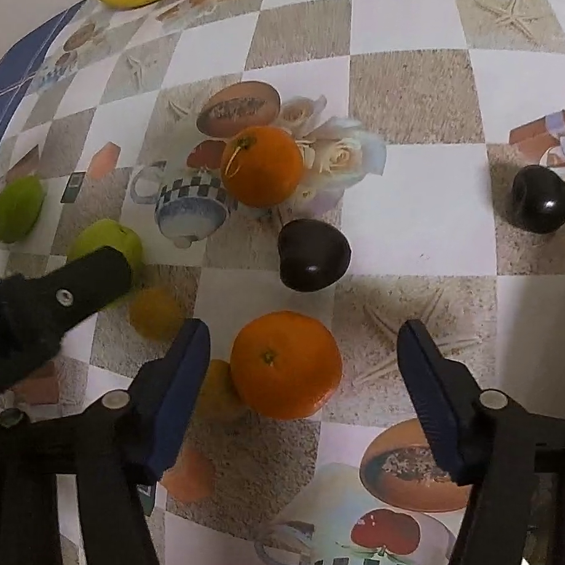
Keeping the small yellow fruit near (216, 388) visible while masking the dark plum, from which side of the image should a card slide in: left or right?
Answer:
Right
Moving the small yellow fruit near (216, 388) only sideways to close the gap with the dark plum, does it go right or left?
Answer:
Right
